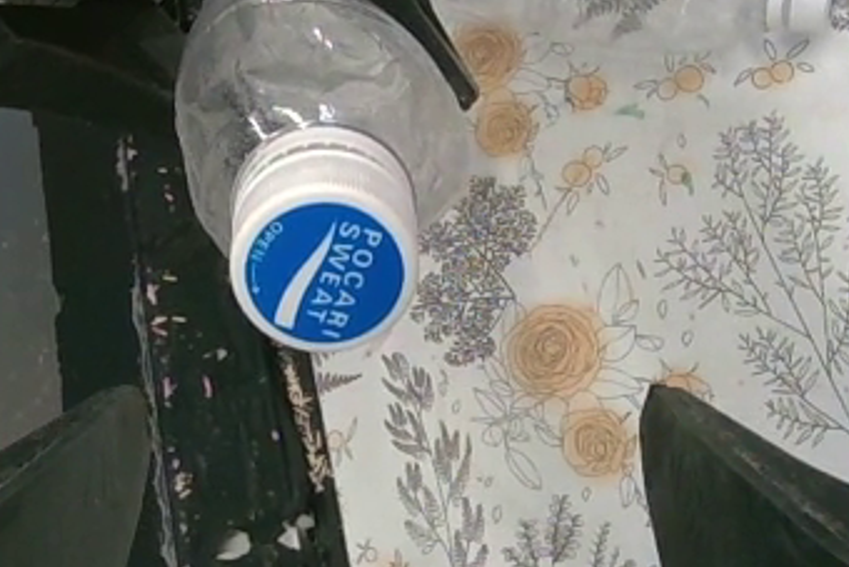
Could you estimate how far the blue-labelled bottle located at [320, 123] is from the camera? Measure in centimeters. 17.3 centimeters
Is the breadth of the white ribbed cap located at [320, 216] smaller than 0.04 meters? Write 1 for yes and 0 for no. 1
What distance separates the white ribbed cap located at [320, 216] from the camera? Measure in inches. 5.8 inches
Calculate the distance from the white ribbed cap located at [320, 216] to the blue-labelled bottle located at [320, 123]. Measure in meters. 0.032 meters
